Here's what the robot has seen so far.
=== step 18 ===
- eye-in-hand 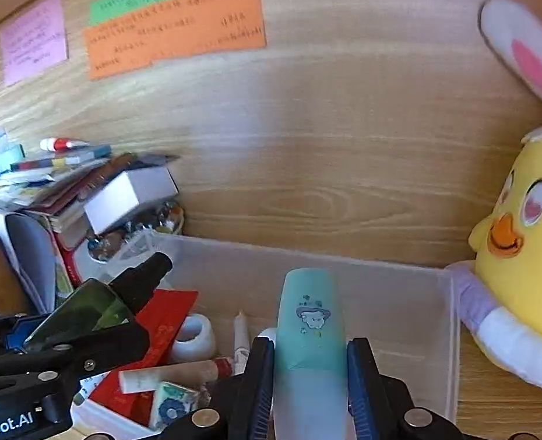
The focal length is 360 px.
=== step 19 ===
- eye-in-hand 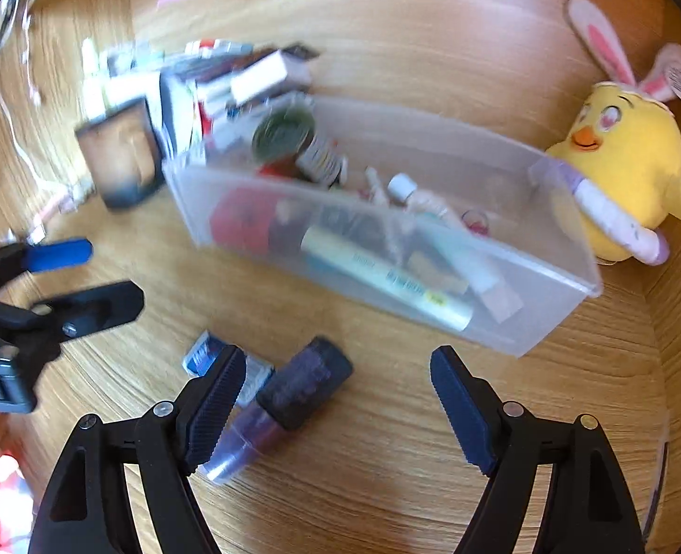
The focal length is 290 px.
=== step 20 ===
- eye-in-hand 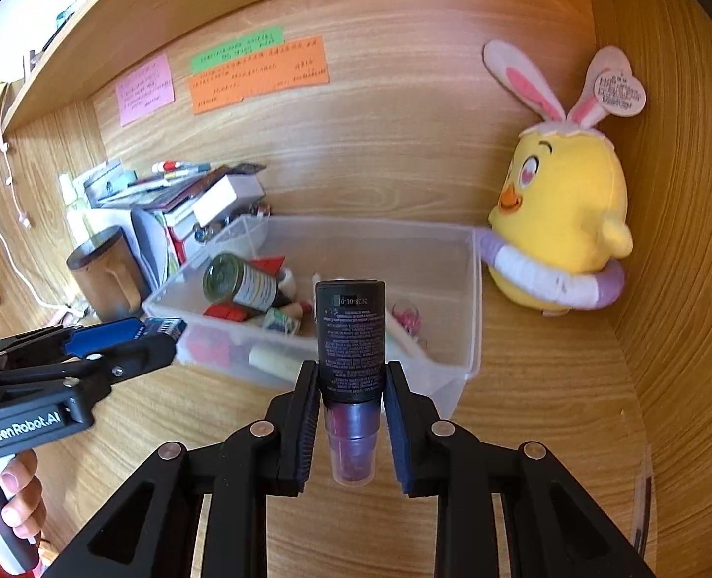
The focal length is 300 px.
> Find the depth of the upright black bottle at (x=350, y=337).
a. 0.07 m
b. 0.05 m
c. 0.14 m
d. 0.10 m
d
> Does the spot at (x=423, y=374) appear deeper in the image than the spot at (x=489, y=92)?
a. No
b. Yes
a
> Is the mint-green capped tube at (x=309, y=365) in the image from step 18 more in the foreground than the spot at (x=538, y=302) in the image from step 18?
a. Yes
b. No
a
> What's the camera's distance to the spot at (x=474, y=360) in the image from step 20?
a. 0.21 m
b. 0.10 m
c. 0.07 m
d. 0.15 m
d
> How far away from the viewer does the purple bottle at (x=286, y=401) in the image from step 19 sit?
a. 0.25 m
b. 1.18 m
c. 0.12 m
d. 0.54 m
c
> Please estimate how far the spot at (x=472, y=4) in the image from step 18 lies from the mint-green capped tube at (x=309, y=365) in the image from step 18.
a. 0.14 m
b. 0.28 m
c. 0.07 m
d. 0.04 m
b
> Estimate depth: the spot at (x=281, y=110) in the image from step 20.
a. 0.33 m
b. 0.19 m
a
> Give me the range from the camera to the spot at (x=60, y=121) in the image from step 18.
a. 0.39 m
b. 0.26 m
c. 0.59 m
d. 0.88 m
a
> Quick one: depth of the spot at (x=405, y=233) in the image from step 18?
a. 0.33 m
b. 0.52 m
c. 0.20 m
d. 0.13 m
a
